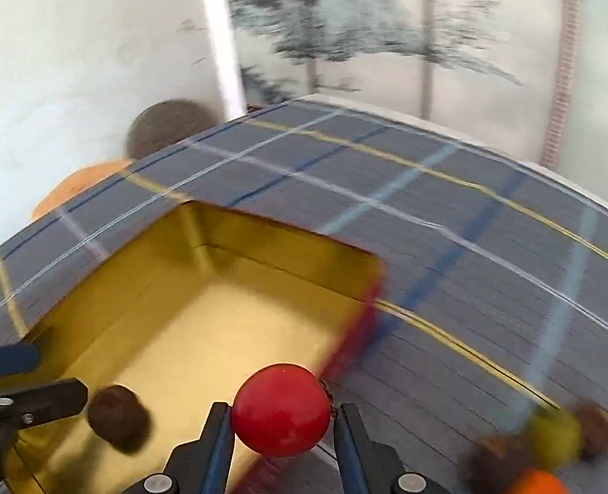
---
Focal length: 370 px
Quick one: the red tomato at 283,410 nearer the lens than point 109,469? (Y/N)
Y

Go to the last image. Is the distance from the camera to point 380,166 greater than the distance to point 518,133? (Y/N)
N

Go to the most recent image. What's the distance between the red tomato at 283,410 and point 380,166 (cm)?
36.7 cm

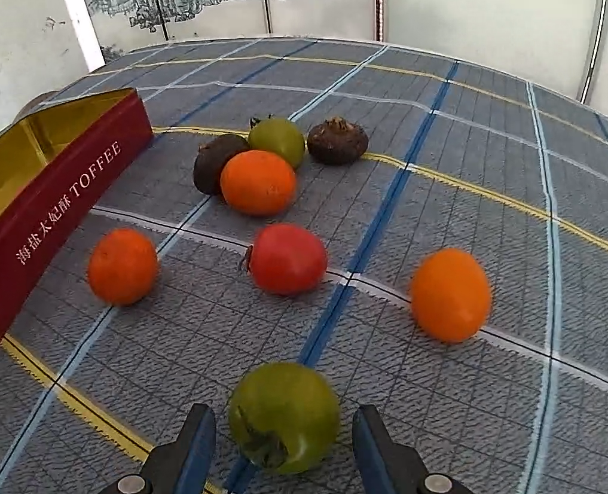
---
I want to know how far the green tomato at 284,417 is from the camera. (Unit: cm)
9.7 cm

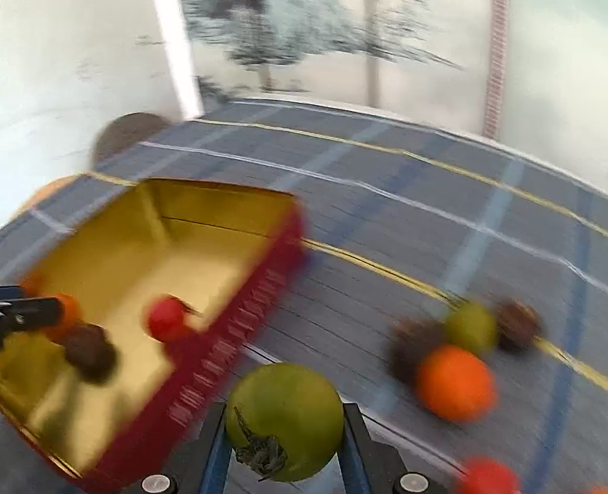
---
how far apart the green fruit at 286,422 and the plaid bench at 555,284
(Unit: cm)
26.9 cm

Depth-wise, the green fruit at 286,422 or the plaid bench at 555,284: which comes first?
the green fruit

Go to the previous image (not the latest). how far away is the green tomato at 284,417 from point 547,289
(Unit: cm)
15.3 cm

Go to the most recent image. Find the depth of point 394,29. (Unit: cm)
93.1 cm

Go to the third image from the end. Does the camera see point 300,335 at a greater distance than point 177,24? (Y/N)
N

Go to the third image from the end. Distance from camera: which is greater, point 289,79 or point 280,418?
point 289,79

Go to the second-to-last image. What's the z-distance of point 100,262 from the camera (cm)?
15.4 cm

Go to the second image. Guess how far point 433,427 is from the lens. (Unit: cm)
11.9 cm

